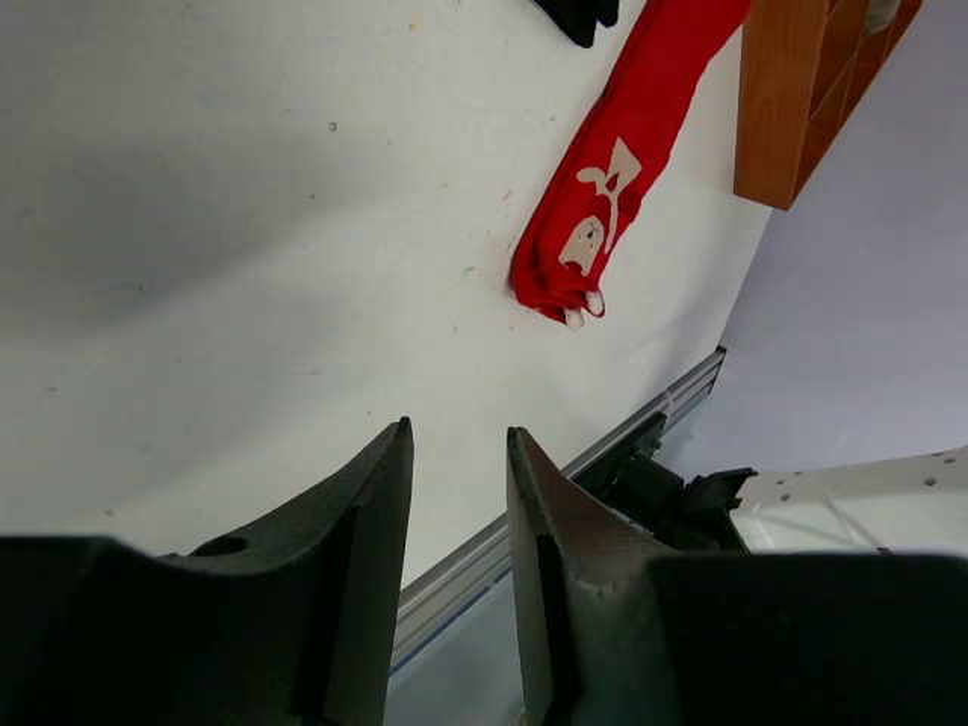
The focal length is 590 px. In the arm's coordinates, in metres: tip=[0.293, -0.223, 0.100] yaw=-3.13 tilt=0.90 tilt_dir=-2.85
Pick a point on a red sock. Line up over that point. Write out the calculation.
Red sock: at (628, 167)
Spot straight below the gripper: (254, 309)
Offset right in the picture ≈ 0.219 m
Offset up in the picture ≈ -0.007 m (measured in the arm's xy plane; from this camera angle, the point appears above the landing spot)
Picture right, in the arm's axes = (cos(yaw), sin(yaw)) = (cos(-3.13), sin(-3.13)) = (-1.000, -0.012)
Picture up, in the arm's axes = (-sin(yaw), cos(yaw)) = (0.012, -1.000)
Move = offset right · picture right + offset up · picture up = 0.219 · (-1.000, -0.012) + (-0.007) · (0.012, -1.000) = (-0.219, 0.004) m
Goal = tip + move = (0.293, -0.223) + (-0.219, 0.004) = (0.074, -0.219) m
Length of the move = √((-0.219)² + 0.004²) = 0.219 m
Lined up before the move (within 0.02 m)? 0.219 ≥ 0.02, so no
